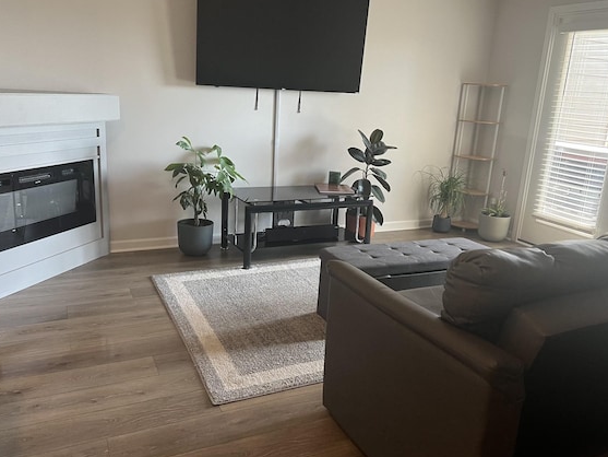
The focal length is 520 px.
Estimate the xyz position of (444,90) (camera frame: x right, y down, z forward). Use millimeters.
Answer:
(1444, -1417, 5275)

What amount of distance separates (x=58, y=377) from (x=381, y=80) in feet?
12.4

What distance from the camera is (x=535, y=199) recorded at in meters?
4.98

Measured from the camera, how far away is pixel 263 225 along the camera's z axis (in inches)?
184

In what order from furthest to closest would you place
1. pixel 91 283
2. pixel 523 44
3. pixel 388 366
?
pixel 523 44 > pixel 91 283 > pixel 388 366

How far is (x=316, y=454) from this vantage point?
2046 mm

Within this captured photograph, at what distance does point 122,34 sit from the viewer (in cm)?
387

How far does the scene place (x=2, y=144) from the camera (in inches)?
123

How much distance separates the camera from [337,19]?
4457mm

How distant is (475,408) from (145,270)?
295 centimetres

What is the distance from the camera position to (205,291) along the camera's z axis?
352 centimetres

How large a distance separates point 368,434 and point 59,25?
3415 mm

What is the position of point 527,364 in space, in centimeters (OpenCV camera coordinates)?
(62, 38, 144)

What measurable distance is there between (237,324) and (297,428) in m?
0.98

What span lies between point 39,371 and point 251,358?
1.02 metres

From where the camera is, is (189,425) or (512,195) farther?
(512,195)

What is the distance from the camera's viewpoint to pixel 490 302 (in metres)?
1.48

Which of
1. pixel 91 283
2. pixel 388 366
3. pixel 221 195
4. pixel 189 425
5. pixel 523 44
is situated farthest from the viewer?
pixel 523 44

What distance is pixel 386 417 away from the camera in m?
1.85

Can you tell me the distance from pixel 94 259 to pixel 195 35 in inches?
76.0

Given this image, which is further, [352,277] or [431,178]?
[431,178]

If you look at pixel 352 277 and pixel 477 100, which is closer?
pixel 352 277

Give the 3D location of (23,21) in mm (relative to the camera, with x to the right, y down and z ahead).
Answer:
(-1925, -1420, 3537)
